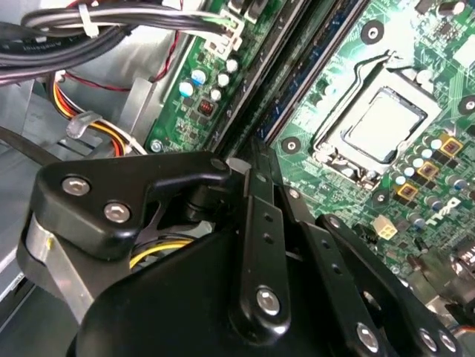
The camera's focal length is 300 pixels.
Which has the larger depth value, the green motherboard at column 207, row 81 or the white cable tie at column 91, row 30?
The green motherboard
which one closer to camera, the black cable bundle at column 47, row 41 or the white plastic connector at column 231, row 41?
The black cable bundle
